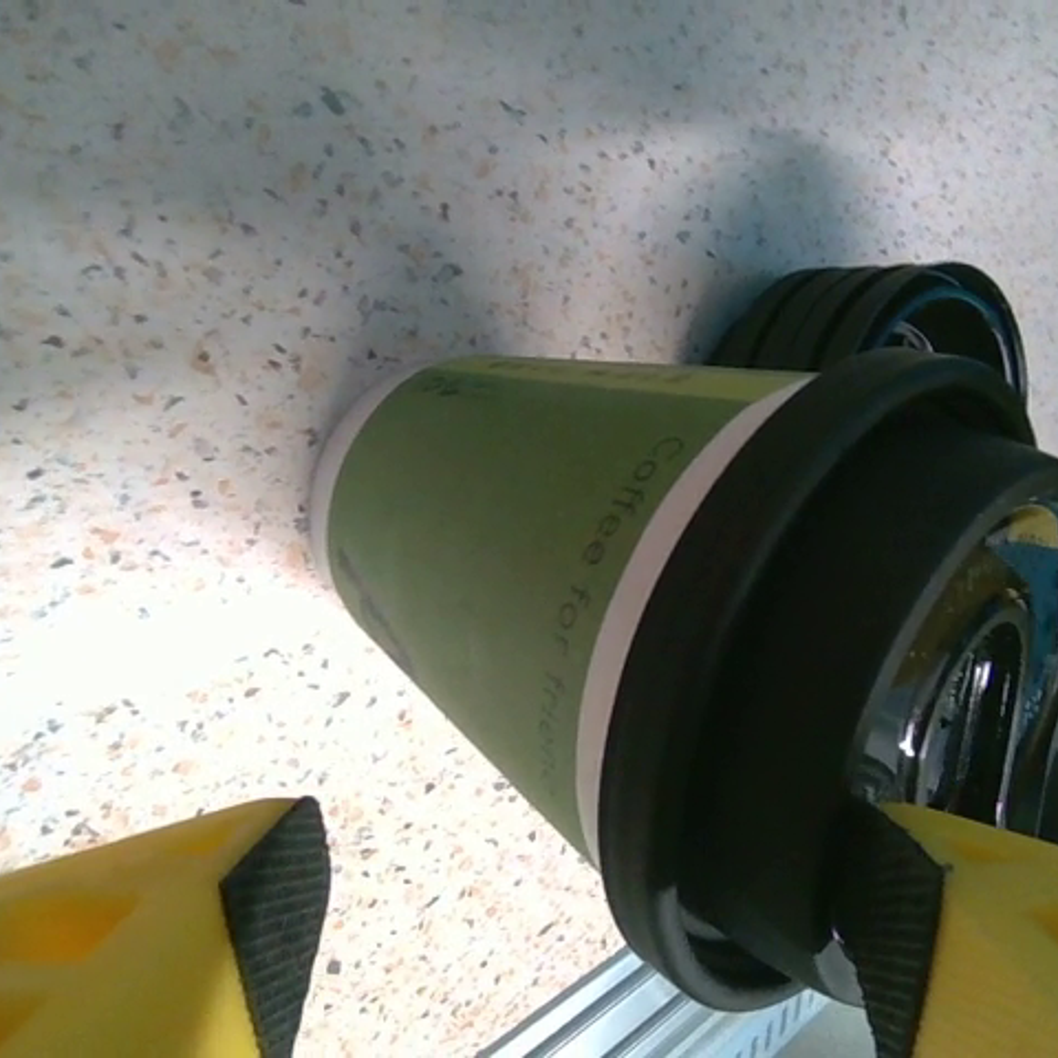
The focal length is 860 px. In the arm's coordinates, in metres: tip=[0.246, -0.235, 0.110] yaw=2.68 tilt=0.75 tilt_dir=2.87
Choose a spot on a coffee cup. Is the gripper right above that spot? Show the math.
Coffee cup: at (527, 574)
Where the gripper would land: (582, 842)
Offset right in the picture ≈ 0.009 m, after correcting for the viewing angle (in raw pixels, the point is left of the landing spot)
Offset up in the picture ≈ 0.023 m
Picture right, in the arm's axes = (cos(yaw), sin(yaw)) = (cos(2.68), sin(2.68)) = (-0.895, 0.445)
Picture up, in the arm's axes = (-sin(yaw), cos(yaw)) = (-0.445, -0.895)
Move = offset right * picture right + offset up * picture up = 0.009 * (-0.895, 0.445) + 0.023 * (-0.445, -0.895) = (-0.018, -0.017) m
Goal = tip + move = (0.246, -0.235) + (-0.018, -0.017) = (0.228, -0.252) m
Distance to move = sqrt((-0.018)^2 + (-0.017)^2) = 0.025 m
Lined up (within 0.02 m)? 0.025 >= 0.02, so no
